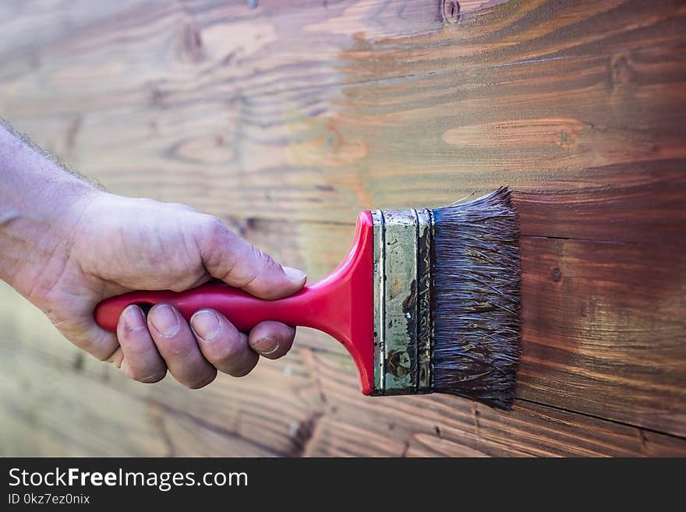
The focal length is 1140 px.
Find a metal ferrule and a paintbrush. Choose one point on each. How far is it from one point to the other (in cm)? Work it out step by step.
Metal ferrule: pixel (403, 301), depth ~ 57.6 cm
Paintbrush: pixel (401, 300), depth ~ 57.6 cm
Gap across the image ~ 0.1 cm
Depth gap = 57.6 - 57.6 = 0.0 cm
Straight-line distance = sqrt(gap across the image**2 + depth gap**2) = sqrt(0.1**2 + 0.0**2) = 0.1 cm
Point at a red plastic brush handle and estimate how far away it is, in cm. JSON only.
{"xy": [302, 308], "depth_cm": 59.4}
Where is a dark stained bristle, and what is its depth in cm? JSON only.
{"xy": [478, 300], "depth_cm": 58.3}
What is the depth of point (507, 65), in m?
0.574
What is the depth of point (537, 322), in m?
0.579
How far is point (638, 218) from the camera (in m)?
0.533
